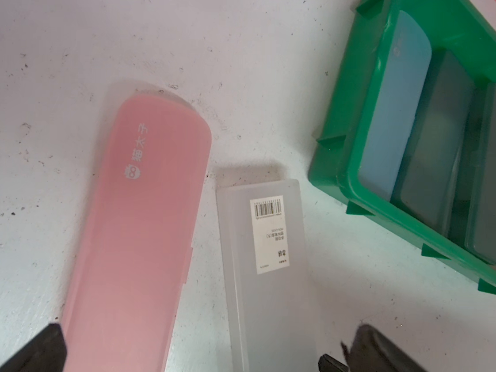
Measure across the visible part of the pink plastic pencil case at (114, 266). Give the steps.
Physical size ~ 7.4 cm
Opposite edges: (76, 258), (183, 283)
Apparent size = sqrt((183 - 76)**2 + (283 - 258)**2) = 110 px
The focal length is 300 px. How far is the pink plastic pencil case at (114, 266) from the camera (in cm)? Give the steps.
Depth = focal length * physical size / apparent size = 300 * 7.4 / 110 = 20.2 cm
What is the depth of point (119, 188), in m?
0.200
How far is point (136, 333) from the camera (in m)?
0.199
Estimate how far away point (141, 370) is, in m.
0.211
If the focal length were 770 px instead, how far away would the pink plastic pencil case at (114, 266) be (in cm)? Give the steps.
Depth = focal length * physical size / apparent size = 770 * 7.4 / 110 = 51.8 cm
